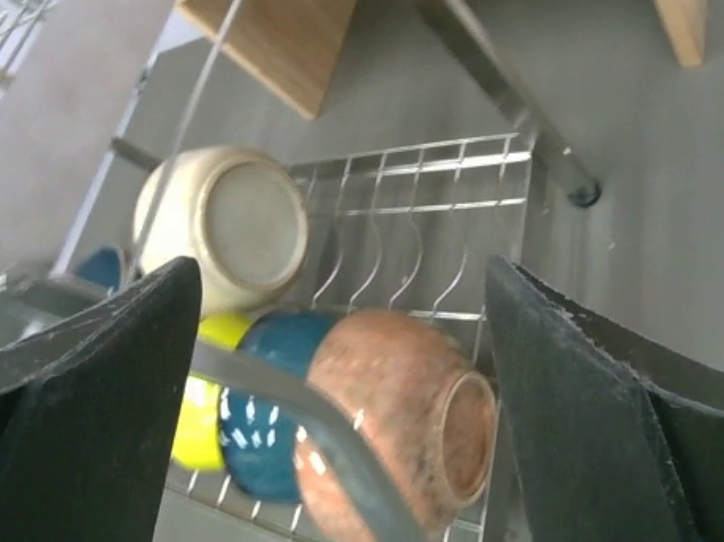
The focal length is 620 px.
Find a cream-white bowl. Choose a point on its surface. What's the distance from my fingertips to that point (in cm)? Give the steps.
Where the fingertips would meet: pixel (341, 268), depth ≈ 14.9 cm
Cream-white bowl: pixel (233, 206), depth ≈ 47.1 cm
Ahead = object depth − fingertip depth = 47.1 − 14.9 = 32.2 cm
Right of the fingertips ≈ -9.0 cm
Down from the fingertips ≈ -0.3 cm
Total distance = √(ahead² + right² + down²) = √(32.2² + (-9.0)² + (-0.3)²) = 33.4 cm
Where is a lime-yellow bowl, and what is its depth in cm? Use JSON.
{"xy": [196, 447], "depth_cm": 40.6}
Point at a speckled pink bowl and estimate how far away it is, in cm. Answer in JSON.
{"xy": [391, 368], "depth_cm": 30.6}
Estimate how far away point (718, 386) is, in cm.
7.5
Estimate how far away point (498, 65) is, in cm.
33.5
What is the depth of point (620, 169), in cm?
44.7
